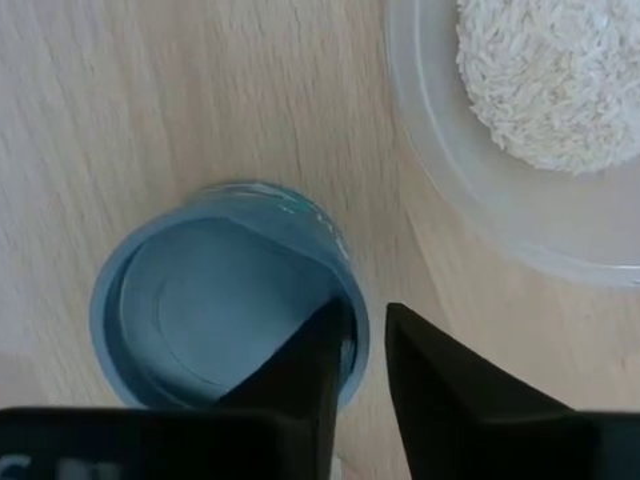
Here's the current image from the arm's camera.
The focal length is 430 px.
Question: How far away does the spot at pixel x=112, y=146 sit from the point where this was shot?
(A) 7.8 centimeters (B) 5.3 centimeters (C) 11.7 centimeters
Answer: C

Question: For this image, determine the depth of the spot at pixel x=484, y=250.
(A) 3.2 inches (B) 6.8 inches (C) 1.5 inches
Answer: B

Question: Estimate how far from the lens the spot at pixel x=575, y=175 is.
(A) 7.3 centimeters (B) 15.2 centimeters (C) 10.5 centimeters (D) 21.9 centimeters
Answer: B

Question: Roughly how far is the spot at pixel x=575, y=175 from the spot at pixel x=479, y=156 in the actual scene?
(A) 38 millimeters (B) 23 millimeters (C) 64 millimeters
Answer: A

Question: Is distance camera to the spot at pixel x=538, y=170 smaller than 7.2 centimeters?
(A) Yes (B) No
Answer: B

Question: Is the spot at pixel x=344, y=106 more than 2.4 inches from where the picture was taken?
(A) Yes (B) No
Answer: A

